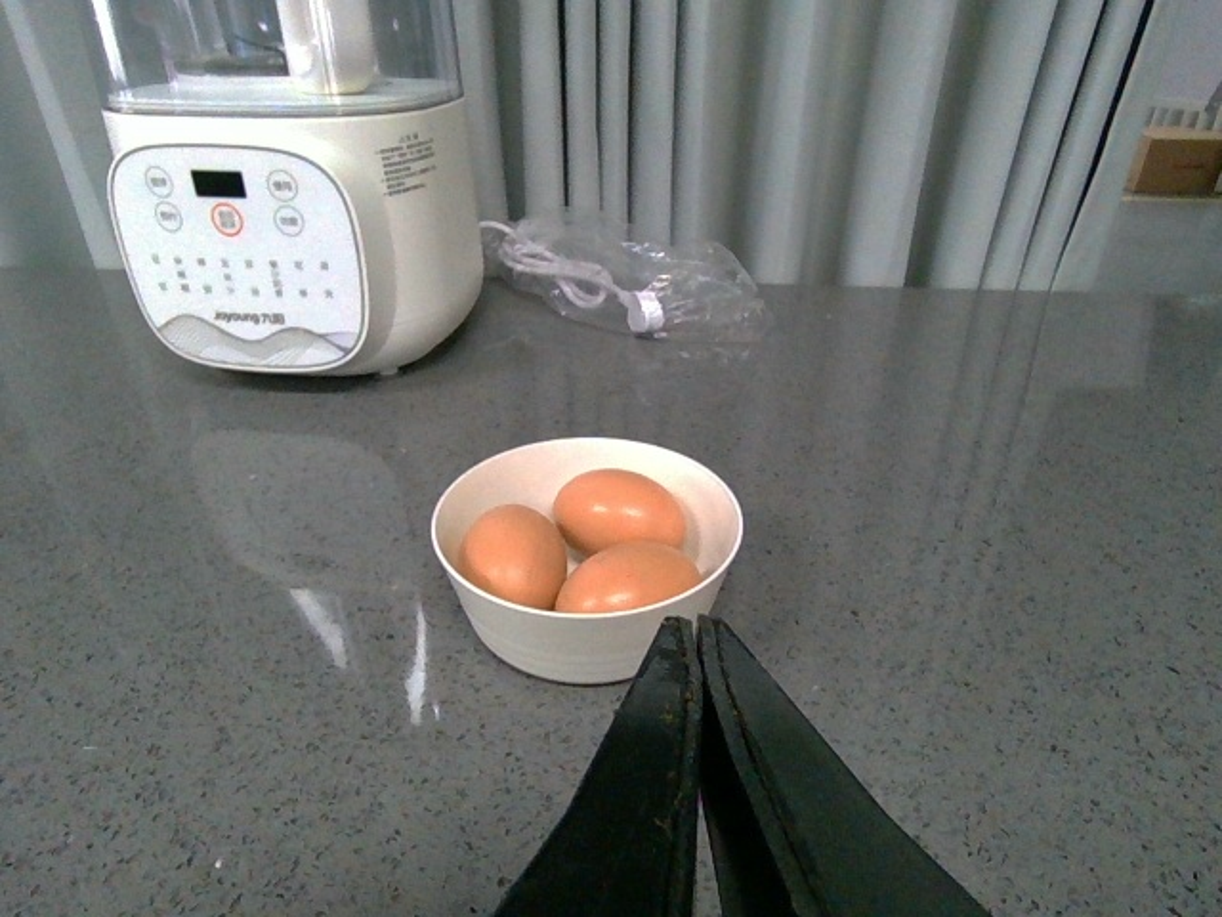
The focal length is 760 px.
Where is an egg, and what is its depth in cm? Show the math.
Position in the image: (510, 553)
Edge pixels: (465, 531), (563, 574)
Apparent size = √((563 − 465)² + (574 − 531)²) = 107 px
Real size ≈ 4.3 cm
Depth = focal length × real size ÷ apparent size = 760 × 4.3 ÷ 107 = 30.5 cm
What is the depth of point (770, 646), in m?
0.30
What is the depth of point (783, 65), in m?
0.62
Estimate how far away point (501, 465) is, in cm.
32.7
